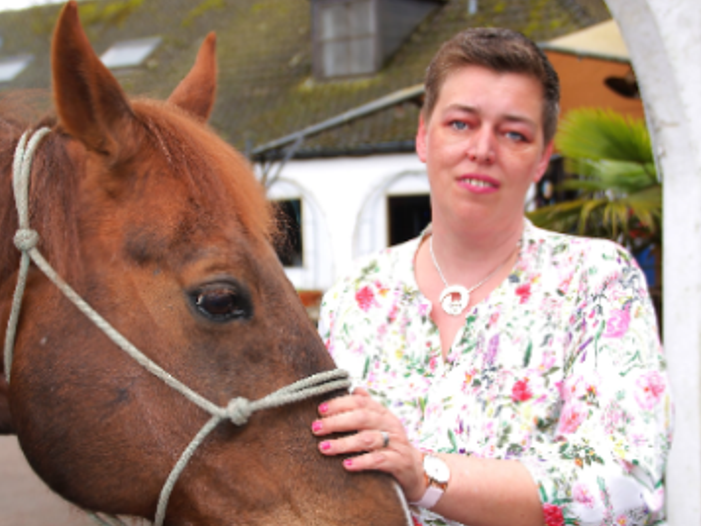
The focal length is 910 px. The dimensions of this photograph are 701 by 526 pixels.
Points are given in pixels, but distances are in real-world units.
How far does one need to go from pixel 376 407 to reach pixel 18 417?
1.85 feet

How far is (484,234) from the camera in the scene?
1.73 meters

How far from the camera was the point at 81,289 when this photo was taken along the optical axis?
1.38 meters

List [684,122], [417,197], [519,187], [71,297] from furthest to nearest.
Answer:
[417,197] → [684,122] → [519,187] → [71,297]

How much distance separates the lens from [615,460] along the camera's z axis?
56.5 inches

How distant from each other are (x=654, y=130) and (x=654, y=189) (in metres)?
1.26

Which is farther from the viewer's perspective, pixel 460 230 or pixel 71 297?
pixel 460 230

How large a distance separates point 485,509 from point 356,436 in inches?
8.9

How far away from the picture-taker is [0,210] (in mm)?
1412

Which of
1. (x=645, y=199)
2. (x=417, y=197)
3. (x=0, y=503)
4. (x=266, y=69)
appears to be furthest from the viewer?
(x=266, y=69)

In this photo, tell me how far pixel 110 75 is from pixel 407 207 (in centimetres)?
1200

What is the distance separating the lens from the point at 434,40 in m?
14.6

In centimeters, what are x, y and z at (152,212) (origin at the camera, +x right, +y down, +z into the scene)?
(-31, -8, 140)

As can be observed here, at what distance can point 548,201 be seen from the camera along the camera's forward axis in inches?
289

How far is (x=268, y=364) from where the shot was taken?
1.39 m

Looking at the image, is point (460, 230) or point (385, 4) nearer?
point (460, 230)

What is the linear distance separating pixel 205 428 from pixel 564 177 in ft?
25.3

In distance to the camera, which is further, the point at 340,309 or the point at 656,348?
the point at 340,309

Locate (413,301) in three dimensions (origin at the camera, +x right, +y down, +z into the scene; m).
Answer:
(0.12, 0.07, 1.77)

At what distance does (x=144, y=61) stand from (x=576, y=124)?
42.0 ft

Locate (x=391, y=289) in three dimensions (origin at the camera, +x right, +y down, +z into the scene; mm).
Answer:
(81, 53, 1809)

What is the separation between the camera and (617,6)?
3769 millimetres

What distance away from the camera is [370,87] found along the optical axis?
47.7 ft
